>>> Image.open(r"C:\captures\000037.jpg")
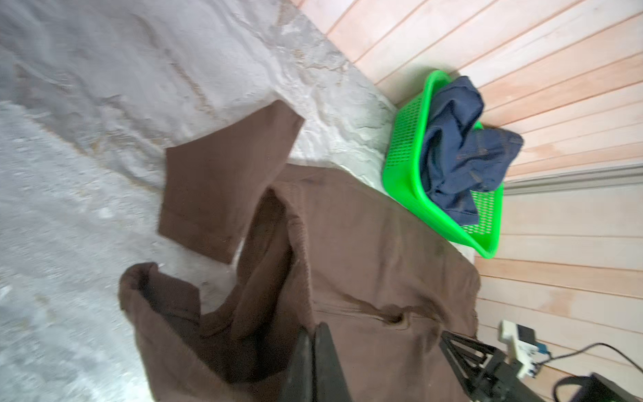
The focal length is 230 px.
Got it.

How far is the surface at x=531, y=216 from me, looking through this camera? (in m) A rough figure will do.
It's about 0.71 m away.
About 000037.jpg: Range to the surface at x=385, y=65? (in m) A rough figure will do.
Depth: 0.48 m.
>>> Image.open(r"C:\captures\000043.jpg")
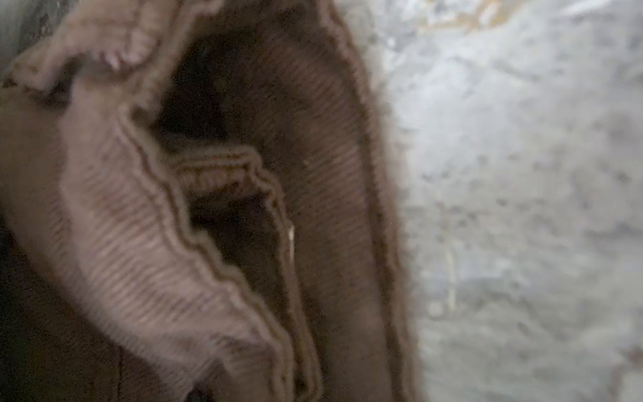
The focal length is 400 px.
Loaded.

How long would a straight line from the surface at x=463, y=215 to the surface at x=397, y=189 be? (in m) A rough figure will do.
That's roughly 0.01 m.
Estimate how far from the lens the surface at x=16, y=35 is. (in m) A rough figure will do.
The depth is 0.13 m.
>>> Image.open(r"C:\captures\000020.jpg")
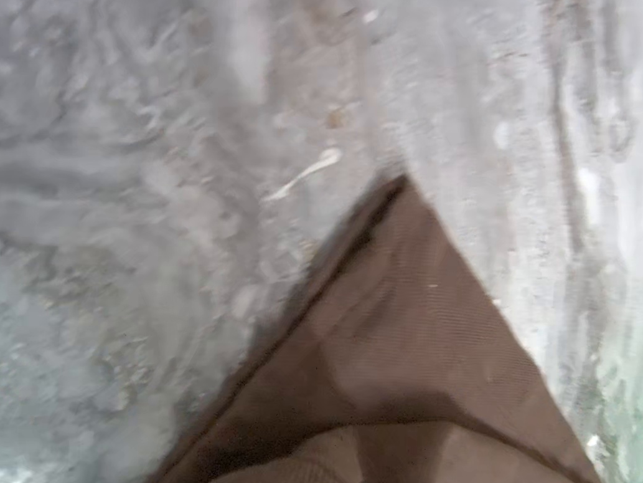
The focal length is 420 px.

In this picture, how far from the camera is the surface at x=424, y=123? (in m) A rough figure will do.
The surface at x=424, y=123 sits about 0.16 m away.
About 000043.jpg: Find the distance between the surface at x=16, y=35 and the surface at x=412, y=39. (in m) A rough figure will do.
0.16 m or so.
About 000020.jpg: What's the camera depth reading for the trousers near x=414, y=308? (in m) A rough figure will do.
It's roughly 0.16 m from the lens.
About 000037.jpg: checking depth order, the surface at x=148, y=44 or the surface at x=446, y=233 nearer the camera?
The surface at x=148, y=44 is in front.
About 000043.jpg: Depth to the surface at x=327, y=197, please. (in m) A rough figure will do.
0.08 m or so.
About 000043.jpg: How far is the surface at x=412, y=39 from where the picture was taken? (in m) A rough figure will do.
Roughly 0.07 m.
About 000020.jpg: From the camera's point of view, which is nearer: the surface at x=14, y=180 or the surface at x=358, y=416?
Looks like the surface at x=14, y=180.
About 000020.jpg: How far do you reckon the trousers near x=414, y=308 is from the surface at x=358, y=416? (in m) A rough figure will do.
0.04 m or so.
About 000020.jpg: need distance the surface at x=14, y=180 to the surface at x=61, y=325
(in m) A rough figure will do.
I'd say 0.03 m.
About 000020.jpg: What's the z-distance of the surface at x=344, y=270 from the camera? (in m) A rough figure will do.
Looks like 0.14 m.
